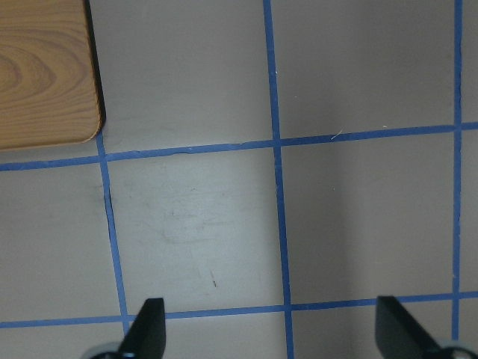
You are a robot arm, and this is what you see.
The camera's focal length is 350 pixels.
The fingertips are 32.1 cm off the work surface.
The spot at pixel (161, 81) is 0.0 cm above the work surface.
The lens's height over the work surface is 47.1 cm.
